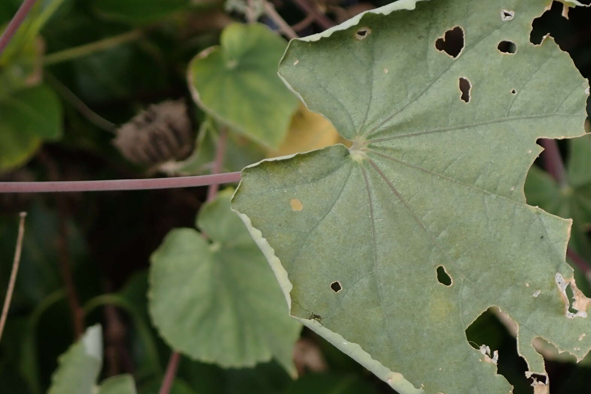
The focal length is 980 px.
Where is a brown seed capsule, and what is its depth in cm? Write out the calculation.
Position in the image: (156, 134)
Edge pixels: (118, 149), (189, 121)
Size in pixels = sqrt((189 - 118)^2 + (149 - 121)^2) = 76 px
Real size ≈ 1.8 cm
Distance = focal length * real size / size in pixels = 980 * 1.8 / 76 = 23.2 cm
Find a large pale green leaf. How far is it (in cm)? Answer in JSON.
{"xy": [429, 194], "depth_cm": 18.3}
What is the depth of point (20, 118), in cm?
24.9
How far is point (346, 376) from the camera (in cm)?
27.7
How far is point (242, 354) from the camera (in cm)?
21.6
